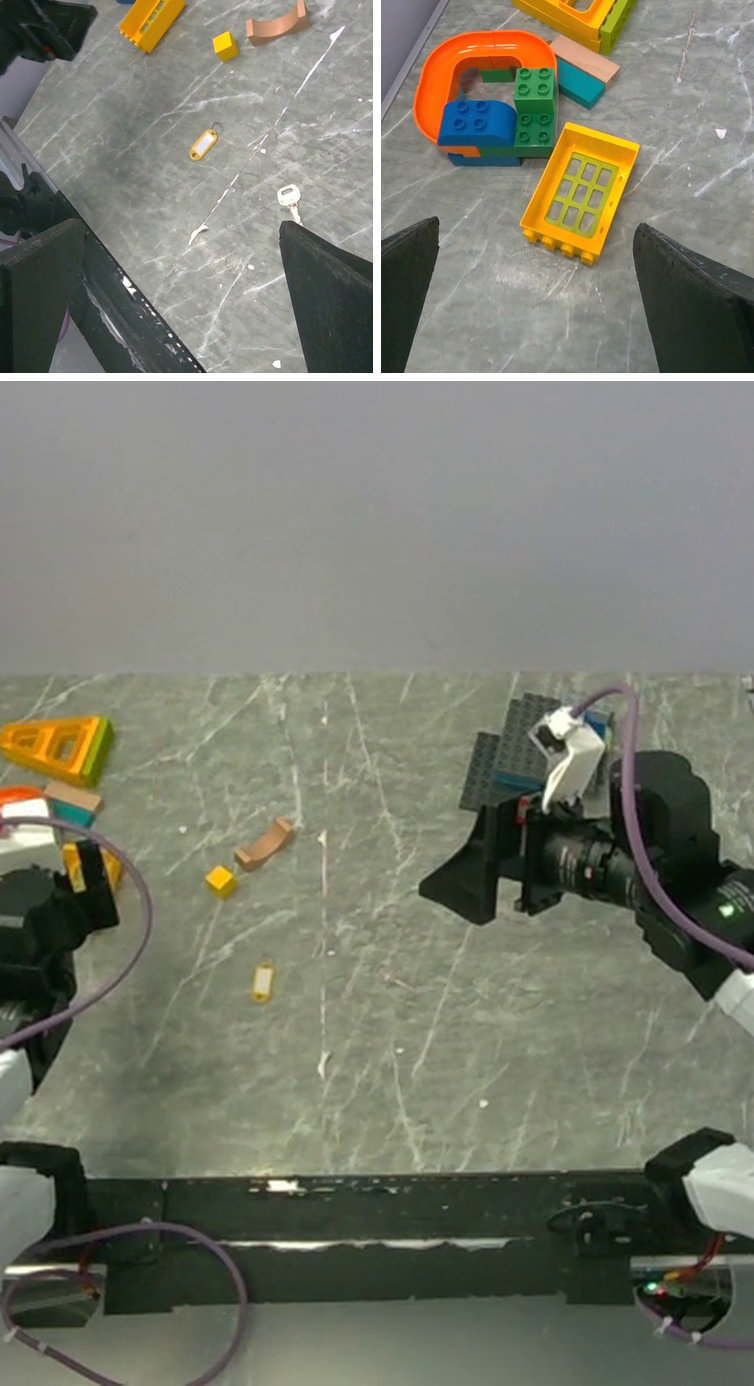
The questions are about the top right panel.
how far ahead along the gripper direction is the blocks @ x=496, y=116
about 13.1 centimetres
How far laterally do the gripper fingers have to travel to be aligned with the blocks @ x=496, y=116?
left 3.7 centimetres
